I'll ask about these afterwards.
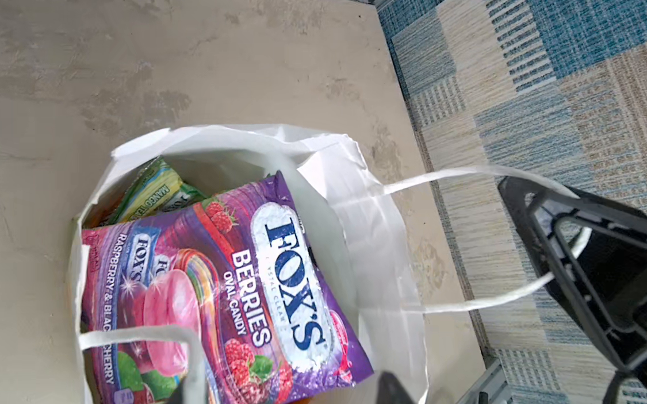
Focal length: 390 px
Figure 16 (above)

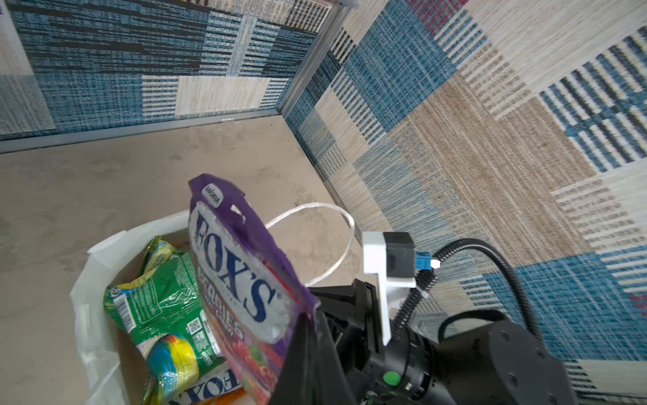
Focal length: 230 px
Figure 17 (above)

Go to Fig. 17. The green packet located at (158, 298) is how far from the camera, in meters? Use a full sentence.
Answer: The green packet located at (158, 298) appears at a camera distance of 0.242 m.
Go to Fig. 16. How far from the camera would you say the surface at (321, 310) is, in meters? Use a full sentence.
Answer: The scene depth at the surface at (321, 310) is 0.241 m.
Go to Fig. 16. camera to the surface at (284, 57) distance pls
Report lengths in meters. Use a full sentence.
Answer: The estimated depth of the surface at (284, 57) from the camera is 0.591 m.
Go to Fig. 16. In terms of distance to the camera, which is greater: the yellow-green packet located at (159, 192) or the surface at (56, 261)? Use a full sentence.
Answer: When the yellow-green packet located at (159, 192) and the surface at (56, 261) are compared by camera distance, the farther is the surface at (56, 261).
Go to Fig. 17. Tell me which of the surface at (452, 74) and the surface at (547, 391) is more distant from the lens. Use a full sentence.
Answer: As for the surface at (452, 74) and the surface at (547, 391), the farther away is the surface at (452, 74).
